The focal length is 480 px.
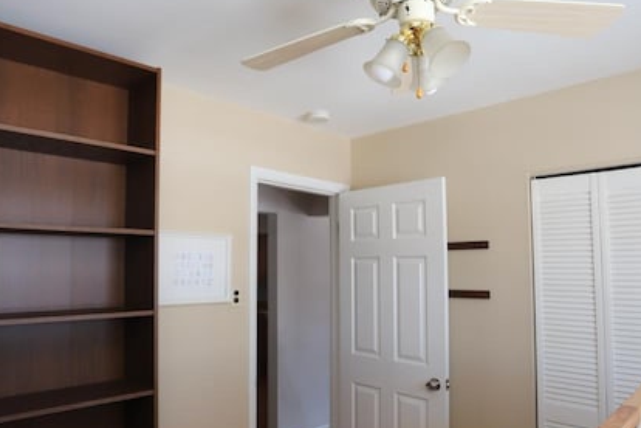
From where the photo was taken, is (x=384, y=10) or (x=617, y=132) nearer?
(x=384, y=10)

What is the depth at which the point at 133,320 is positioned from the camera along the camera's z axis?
1922 millimetres

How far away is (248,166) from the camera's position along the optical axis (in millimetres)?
2638

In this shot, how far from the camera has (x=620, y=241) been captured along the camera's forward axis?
237 centimetres

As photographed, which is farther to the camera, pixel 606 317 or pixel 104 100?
pixel 606 317

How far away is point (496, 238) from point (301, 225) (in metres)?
2.03

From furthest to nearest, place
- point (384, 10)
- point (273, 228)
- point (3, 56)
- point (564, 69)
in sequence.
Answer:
point (273, 228) > point (564, 69) > point (3, 56) > point (384, 10)

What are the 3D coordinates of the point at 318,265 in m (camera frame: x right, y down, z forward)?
(-0.04, 0.49, 4.54)

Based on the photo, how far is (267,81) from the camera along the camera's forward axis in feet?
7.55

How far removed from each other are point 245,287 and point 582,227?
1685 mm

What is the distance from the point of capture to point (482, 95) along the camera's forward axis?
2.61m

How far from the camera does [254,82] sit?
2310 mm

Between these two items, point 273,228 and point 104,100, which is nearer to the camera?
point 104,100

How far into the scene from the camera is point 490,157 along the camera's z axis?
9.03 ft

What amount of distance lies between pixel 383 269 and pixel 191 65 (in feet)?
5.14

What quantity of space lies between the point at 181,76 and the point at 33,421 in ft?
5.23

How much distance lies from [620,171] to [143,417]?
2.36 meters

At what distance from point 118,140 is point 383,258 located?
63.9 inches

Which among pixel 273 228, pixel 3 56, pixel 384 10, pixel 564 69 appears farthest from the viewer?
pixel 273 228

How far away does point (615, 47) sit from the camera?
2.11 metres

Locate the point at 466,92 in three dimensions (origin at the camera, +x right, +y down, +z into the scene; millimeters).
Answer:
(722, -609, 2559)

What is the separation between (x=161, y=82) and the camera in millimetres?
2087

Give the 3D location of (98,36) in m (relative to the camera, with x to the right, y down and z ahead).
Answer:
(-0.87, -0.69, 1.81)
